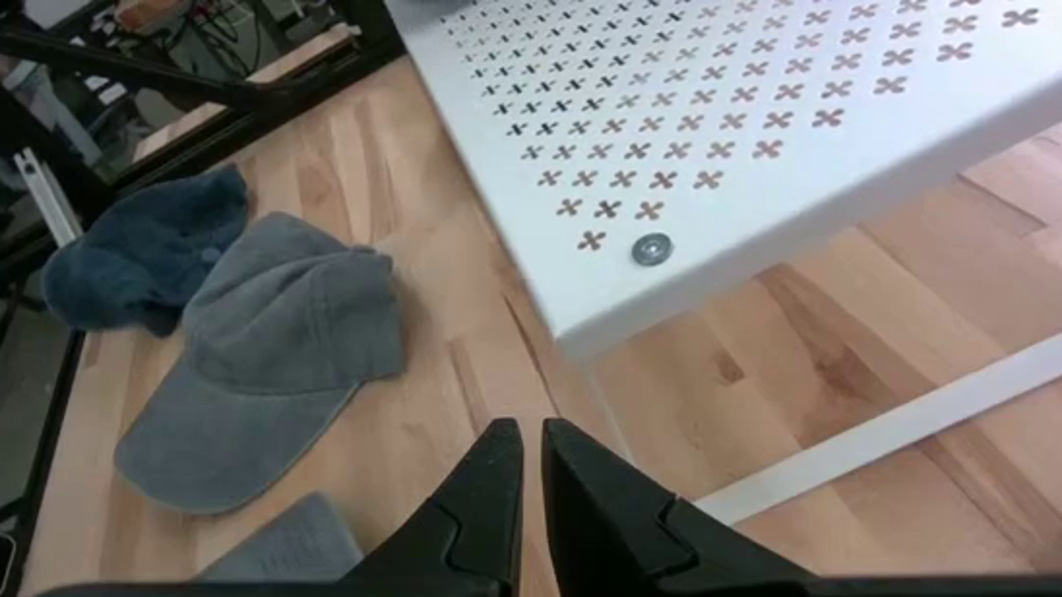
[request] Which is further off, the small button at <652, 249> or the brim at <218, 439>?
[reply] the brim
[request] What is the maximum extent of the grey hat at <289, 311>?
[reply] 0.197 m
